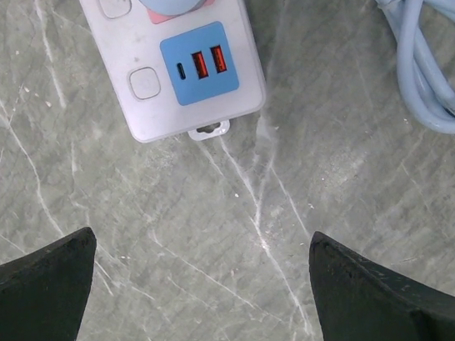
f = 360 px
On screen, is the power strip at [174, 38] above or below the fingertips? In the shot, the power strip at [174, 38] is above the fingertips.
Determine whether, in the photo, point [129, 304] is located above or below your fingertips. Point [129, 304] appears below the fingertips in the photo.
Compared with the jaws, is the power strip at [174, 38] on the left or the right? I'd say left.
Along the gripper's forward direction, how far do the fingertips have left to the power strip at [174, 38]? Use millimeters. Roughly 94 millimeters ahead of the tips.
